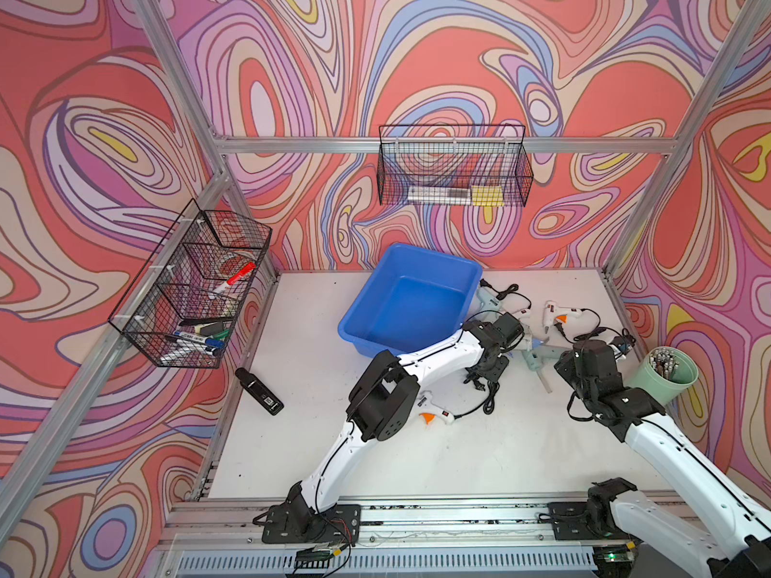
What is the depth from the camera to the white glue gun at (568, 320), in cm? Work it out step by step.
Edge pixels: (542, 314), (594, 327)
Physical size: about 16.0 cm
Size in the image = sqrt((594 - 542)^2 + (327 - 314)^2) = 54 px
Focal length: about 350 px
Distance from the camera = focal length * physical size / size in the image = 350 * 16.0 / 54 = 103.7 cm
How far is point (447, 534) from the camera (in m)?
0.739
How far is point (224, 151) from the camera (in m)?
0.906
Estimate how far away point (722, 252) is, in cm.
79.0
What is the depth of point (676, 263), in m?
0.936
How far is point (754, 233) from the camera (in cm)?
71.7
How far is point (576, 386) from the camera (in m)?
0.691
